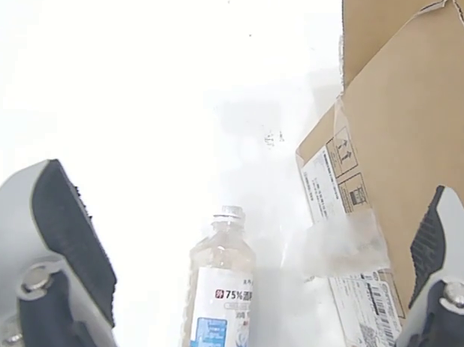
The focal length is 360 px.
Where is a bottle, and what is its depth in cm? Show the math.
Pixel: (222, 261)
Edges: (187, 300), (249, 306)
Span in the image = √((249 − 187)² + (306 − 300)²) = 62 px
Real span ≈ 6.4 cm
Distance from the camera = focal length × real span / span in the image = 360 × 6.4 / 62 = 37.2 cm
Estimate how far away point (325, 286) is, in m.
0.425
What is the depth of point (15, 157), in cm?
40.2
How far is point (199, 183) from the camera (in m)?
0.434
